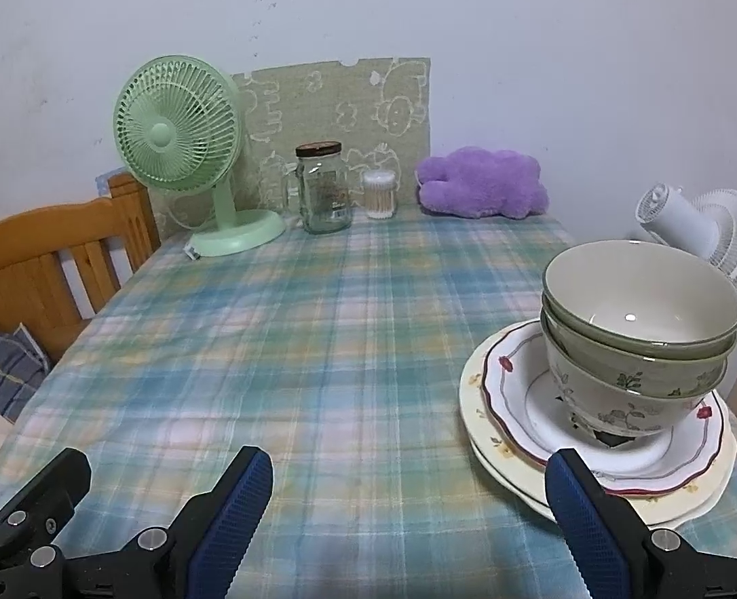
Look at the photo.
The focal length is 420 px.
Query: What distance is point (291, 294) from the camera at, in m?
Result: 0.494 m
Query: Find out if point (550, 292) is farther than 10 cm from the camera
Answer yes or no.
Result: yes
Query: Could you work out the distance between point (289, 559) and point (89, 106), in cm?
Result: 88.5 cm
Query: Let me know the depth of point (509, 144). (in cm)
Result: 71.7 cm
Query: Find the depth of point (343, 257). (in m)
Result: 0.575 m
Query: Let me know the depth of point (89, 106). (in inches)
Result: 25.6 in
